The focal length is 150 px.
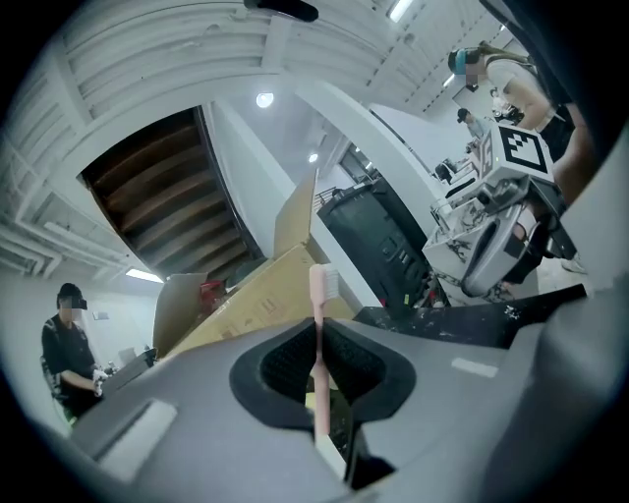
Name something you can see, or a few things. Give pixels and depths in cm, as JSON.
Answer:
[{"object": "pink toothbrush", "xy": [317, 306], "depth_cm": 11.1}]

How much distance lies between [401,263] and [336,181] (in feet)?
16.796

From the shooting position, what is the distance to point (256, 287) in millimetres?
326

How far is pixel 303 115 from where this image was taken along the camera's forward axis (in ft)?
10.777

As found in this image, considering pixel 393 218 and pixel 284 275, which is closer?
pixel 284 275

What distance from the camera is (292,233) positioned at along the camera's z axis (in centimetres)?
53.4

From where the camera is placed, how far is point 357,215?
943mm

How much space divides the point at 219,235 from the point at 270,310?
1.784 metres

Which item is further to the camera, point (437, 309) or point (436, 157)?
point (436, 157)

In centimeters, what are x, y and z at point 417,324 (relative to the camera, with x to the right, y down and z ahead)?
(19.8, 14.8, 23.7)

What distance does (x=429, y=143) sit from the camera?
307.7 centimetres

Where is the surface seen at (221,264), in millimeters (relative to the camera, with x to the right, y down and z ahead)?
(-1240, 213, 1772)

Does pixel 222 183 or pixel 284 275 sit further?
pixel 222 183

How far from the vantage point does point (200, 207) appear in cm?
133.2

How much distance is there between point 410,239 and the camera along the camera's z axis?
1116 mm

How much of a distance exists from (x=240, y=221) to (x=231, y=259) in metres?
0.545

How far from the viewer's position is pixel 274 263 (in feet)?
1.150

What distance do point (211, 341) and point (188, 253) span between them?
6.007 ft
